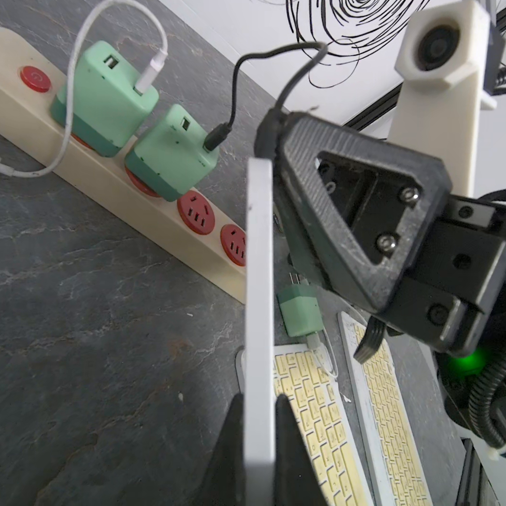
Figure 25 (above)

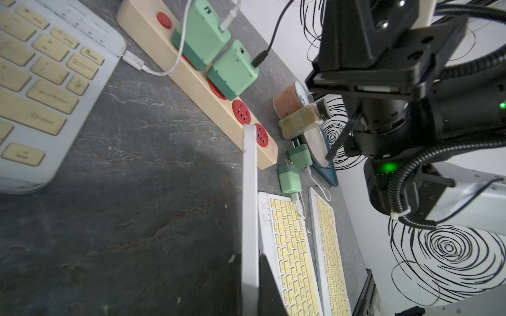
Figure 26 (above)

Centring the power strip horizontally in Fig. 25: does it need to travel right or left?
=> right
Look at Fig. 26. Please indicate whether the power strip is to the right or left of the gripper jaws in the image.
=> left
